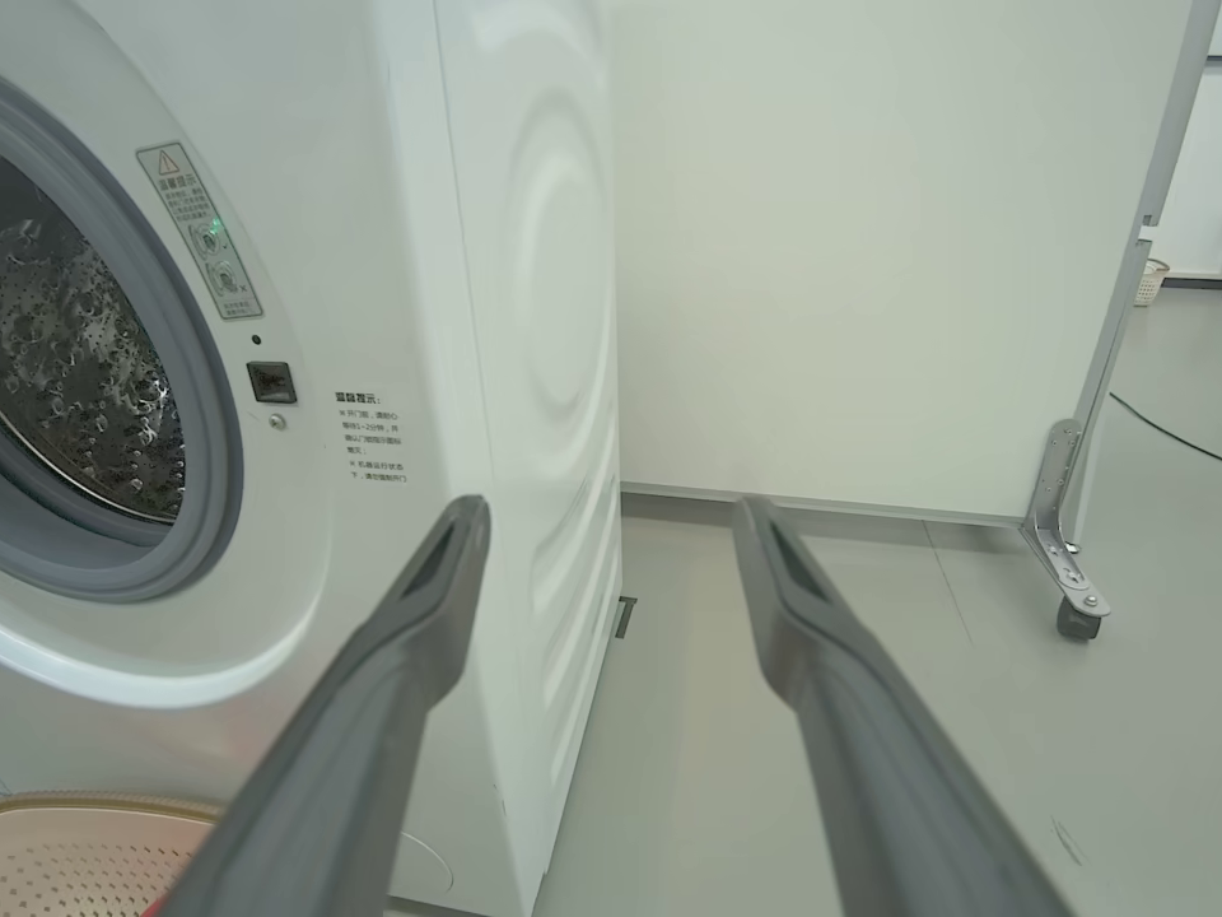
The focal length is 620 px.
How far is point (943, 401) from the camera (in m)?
0.83
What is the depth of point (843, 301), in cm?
80.4
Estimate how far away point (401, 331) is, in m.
0.27
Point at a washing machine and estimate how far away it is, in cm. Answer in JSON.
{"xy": [194, 256], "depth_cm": 29.0}
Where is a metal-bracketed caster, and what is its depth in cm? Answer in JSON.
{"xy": [1081, 613], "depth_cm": 74.6}
